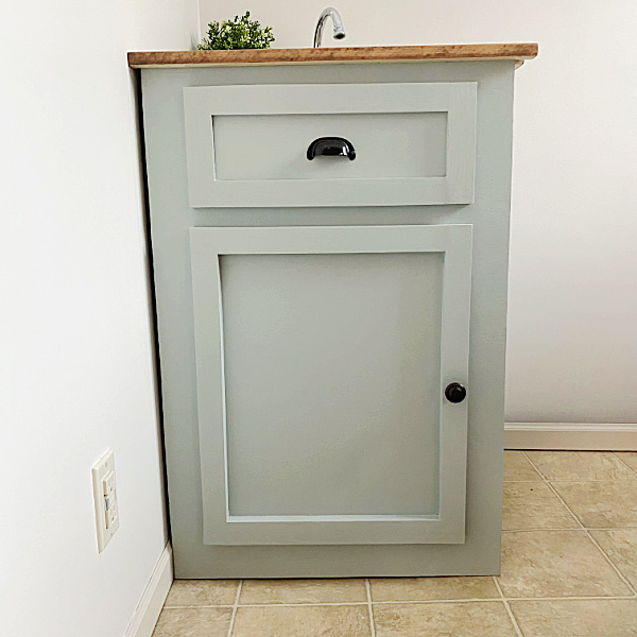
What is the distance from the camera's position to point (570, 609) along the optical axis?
127cm

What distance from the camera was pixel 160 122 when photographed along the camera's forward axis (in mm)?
1213

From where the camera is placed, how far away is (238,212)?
123cm

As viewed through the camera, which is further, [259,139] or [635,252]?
[635,252]

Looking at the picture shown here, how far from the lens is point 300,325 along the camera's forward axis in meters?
1.27

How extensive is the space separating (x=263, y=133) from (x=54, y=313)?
1.75 ft

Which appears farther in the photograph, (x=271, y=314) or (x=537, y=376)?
(x=537, y=376)

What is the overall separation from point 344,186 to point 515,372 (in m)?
1.02

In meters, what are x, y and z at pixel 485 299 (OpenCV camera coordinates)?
(0.30, -0.03, 1.26)

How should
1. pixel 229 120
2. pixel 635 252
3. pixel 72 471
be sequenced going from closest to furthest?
1. pixel 72 471
2. pixel 229 120
3. pixel 635 252

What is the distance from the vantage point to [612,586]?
1340mm

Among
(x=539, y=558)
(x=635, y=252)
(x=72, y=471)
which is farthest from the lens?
(x=635, y=252)

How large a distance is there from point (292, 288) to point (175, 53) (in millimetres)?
439

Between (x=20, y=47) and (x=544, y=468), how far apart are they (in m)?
1.64

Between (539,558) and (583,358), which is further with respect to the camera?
(583,358)

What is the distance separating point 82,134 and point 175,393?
53cm

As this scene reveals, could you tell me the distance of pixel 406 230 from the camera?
1220mm

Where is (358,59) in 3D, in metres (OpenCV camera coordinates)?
(0.07, -0.43, 1.18)

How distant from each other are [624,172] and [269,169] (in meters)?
1.12

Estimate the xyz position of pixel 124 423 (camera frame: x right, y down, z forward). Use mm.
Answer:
(-305, 164, 1105)

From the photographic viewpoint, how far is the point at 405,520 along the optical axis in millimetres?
1324

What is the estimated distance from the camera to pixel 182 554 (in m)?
1.36

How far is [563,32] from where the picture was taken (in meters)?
1.81
